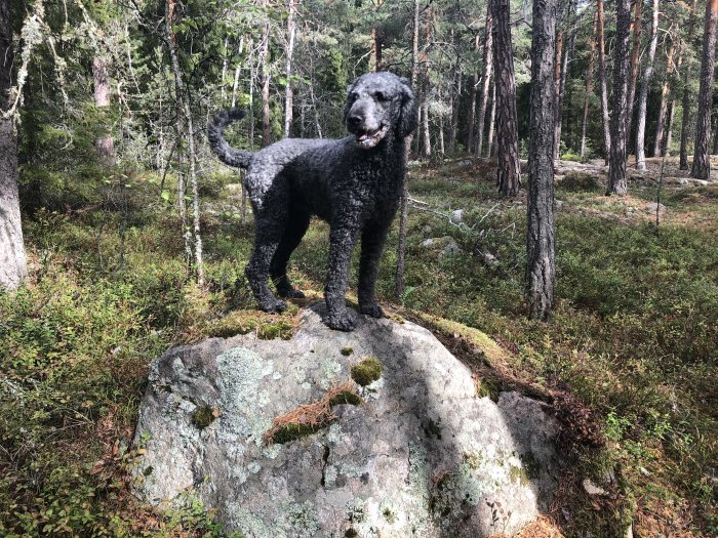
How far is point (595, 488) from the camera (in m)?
3.21
